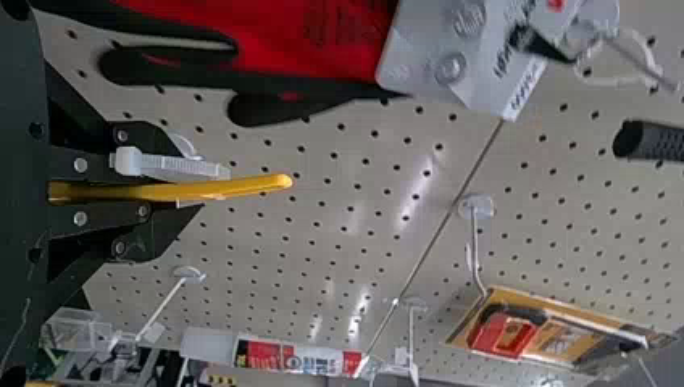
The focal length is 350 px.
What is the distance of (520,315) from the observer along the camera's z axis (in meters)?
0.410

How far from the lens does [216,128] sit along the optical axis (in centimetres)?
29.2

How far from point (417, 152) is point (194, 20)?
0.701ft

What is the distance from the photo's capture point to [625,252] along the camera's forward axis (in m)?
0.384

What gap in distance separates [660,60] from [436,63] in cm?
22.5

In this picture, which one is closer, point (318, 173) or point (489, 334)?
point (318, 173)

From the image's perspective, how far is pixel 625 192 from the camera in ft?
1.088

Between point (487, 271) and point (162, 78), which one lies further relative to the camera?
point (487, 271)

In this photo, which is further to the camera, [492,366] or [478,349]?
[492,366]

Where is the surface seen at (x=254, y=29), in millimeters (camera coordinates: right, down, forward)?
(-35, -65, 138)

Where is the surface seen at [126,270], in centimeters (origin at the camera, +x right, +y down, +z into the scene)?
(-25.9, 9.4, 41.7)

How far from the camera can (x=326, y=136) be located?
0.971 feet

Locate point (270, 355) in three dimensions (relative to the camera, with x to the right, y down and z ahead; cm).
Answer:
(-7.3, 16.6, 35.2)

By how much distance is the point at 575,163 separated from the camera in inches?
12.27

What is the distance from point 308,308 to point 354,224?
0.555ft

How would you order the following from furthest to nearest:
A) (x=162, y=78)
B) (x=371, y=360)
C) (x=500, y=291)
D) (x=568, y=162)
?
(x=500, y=291) > (x=371, y=360) > (x=568, y=162) > (x=162, y=78)

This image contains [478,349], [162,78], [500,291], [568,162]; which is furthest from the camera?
[478,349]

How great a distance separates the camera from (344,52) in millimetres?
150

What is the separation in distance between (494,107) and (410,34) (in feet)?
0.202

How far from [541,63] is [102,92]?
30.6cm

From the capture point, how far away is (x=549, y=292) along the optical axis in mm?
433

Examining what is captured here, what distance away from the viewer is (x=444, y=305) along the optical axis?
455 mm

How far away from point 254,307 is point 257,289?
4.1 cm
